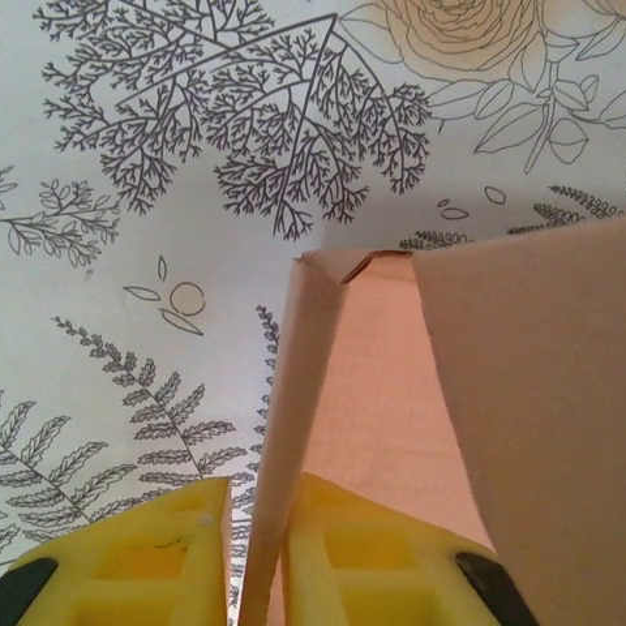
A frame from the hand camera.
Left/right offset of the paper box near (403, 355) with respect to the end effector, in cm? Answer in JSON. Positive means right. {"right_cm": 3.4}
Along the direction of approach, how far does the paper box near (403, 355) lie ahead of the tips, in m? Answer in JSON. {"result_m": 0.027}
